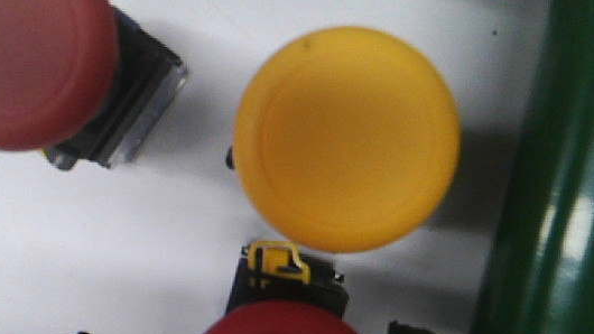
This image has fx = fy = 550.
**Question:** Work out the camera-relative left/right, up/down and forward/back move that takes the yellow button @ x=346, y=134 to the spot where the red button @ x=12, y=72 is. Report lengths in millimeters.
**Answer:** left 56 millimeters, up 11 millimeters, forward 2 millimeters

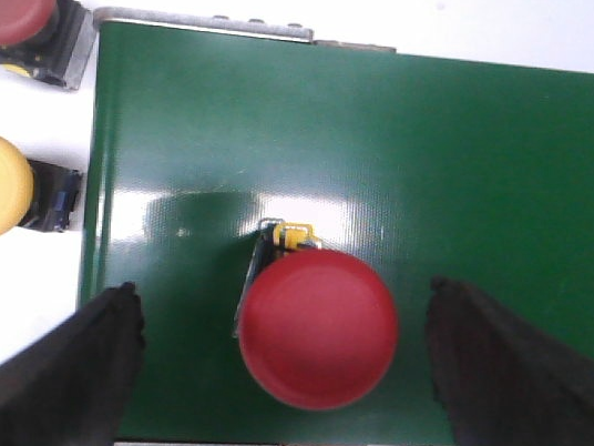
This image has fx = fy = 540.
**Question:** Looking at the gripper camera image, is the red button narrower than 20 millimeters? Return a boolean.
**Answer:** false

